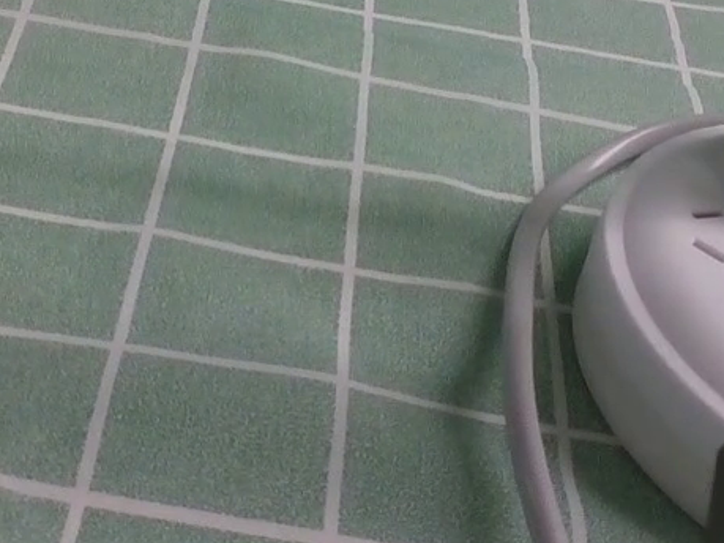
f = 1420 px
Assess if the spot at x=598, y=501 is at a larger distance from the camera than the spot at x=142, y=3.
Answer:
no
Estimate the distance between the camera and the spot at x=360, y=403. (in centimeters)
Answer:
About 30.6 cm.
Okay, the spot at x=675, y=354 versus the spot at x=231, y=62: which one's closer to the camera?
Answer:
That would be the spot at x=675, y=354.
